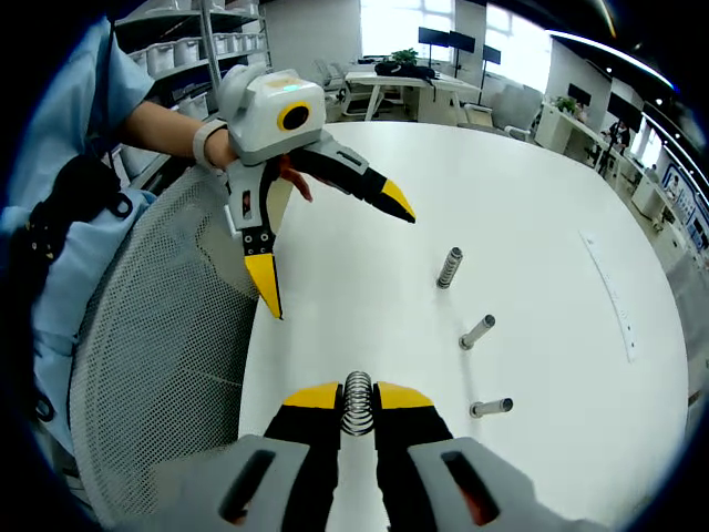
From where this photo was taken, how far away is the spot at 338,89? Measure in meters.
2.533 m
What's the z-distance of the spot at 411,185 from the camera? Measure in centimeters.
38.2 cm
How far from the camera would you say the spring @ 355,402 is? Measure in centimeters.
9.6 cm
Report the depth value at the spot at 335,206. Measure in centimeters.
35.5 cm
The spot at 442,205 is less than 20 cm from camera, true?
no
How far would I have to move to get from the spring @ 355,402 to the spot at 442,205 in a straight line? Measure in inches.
13.2 in
